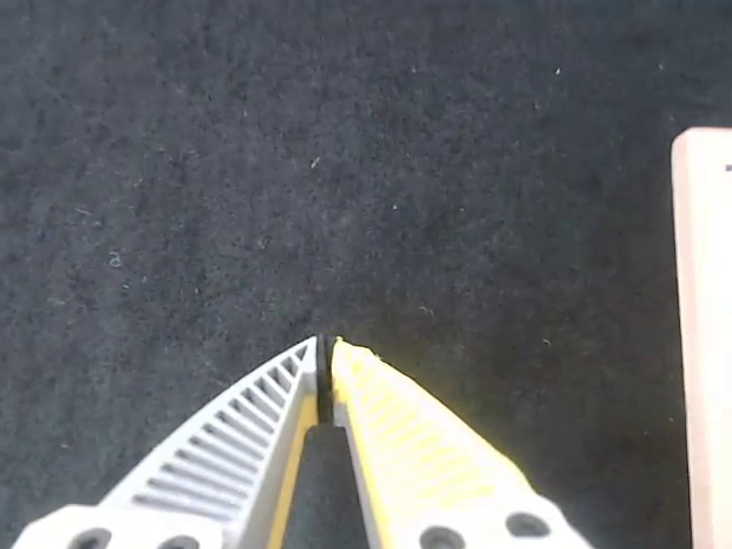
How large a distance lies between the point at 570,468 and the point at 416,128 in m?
0.103

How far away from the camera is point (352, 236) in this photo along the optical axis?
153 millimetres

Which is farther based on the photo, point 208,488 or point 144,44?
point 144,44

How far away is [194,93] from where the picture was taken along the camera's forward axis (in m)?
0.161

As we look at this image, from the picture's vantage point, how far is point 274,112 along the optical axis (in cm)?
16.0

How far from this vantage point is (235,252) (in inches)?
6.02

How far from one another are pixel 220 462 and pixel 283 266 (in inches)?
2.85

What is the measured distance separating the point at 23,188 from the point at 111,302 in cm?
4.5

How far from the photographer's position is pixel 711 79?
0.529 ft

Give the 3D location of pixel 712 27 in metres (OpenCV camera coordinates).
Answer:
(0.105, -0.075, 0.164)

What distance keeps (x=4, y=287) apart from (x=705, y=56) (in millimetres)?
217

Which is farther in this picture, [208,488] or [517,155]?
[517,155]

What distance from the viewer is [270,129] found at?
6.26 inches

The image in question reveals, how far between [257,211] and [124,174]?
1.64 inches

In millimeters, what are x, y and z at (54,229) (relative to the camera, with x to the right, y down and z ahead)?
(-90, -13, 154)

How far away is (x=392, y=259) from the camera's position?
0.152 meters

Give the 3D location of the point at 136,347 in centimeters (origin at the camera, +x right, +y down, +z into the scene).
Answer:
(-6.4, 2.0, 14.9)

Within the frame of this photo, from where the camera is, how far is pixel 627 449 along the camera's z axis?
145 mm

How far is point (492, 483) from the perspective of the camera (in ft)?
0.279

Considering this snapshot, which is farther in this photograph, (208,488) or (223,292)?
(223,292)

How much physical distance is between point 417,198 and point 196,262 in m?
0.066
